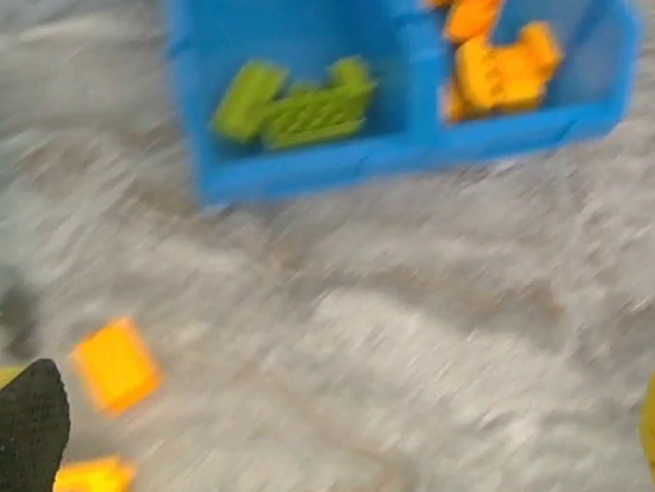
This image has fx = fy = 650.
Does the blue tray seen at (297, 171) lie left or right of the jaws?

left

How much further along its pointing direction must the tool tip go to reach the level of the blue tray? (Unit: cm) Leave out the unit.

30.5

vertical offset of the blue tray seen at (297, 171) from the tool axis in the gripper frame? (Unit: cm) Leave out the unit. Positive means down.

11.5

